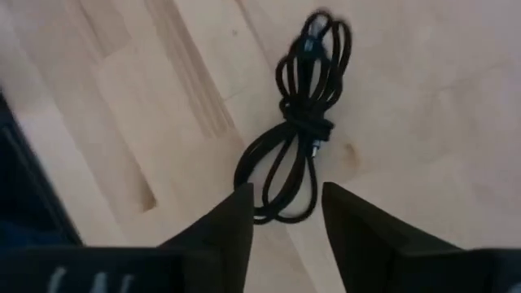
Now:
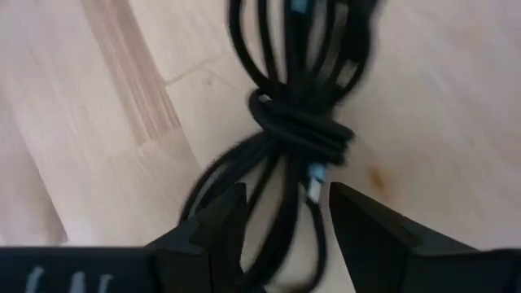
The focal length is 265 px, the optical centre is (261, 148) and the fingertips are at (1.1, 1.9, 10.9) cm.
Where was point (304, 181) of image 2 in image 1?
[308, 150]
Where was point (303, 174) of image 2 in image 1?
[309, 145]
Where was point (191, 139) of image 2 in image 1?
[241, 133]
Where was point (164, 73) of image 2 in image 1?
[222, 94]
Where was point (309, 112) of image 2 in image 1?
[313, 114]
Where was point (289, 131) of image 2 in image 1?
[302, 123]
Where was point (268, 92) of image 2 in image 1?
[290, 101]
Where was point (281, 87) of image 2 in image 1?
[296, 98]
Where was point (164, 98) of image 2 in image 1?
[222, 109]
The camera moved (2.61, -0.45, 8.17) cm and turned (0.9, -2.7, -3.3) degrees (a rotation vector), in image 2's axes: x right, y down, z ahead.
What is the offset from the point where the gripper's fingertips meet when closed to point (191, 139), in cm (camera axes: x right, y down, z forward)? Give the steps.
Match in image 1: (241, 133)
Lens distortion: small
Corrected for the turn = (241, 133) rotated by (-0.9, 2.7, 3.3) degrees = (254, 136)
Parallax in x = 254 − 191 = 63 px
Pixels from centre = 254 − 261 = -7 px
Depth = (focal length × move right − pixels from centre × move ahead) ÷ parallax = (265 × 2.61 − (-7) × 8.17) ÷ 63 = (691.65 − (-57.19)) ÷ 63 = 748.84 ÷ 63 = 11.9 cm
Right of the camera = (x − centre x) × depth ÷ focal length = (191 − 261) × 11.9 ÷ 265 = -3.1 cm
Down from the camera = (y − centre y) × depth ÷ focal length = (139 − 148) × 11.9 ÷ 265 = -0.4 cm
Offset = (right, down, depth) − fingertips = (-3.1, -0.4, 11.9) − (1.1, 1.9, 10.9) = (-4.2, -2.3, 1.0) cm
Between the fingers? no
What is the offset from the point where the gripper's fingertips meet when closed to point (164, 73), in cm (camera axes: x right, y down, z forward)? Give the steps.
Match in image 1: (222, 94)
Lens distortion: small
Corrected for the turn = (222, 94) rotated by (-0.9, 2.7, 3.3) degrees = (238, 97)
Parallax in x = 238 − 164 = 74 px
Pixels from centre = 238 − 261 = -23 px
Depth = (focal length × move right − pixels from centre × move ahead) ÷ parallax = (265 × 2.61 − (-23) × 8.17) ÷ 74 = (691.65 − (-187.91)) ÷ 74 = 879.56 ÷ 74 = 11.9 cm
Right of the camera = (x − centre x) × depth ÷ focal length = (164 − 261) × 11.9 ÷ 265 = -4.4 cm
Down from the camera = (y − centre y) × depth ÷ focal length = (73 − 148) × 11.9 ÷ 265 = -3.4 cm
Offset = (right, down, depth) − fingertips = (-4.4, -3.4, 11.9) − (1.1, 1.9, 10.9) = (-5.5, -5.3, 1.0) cm
Between the fingers? no
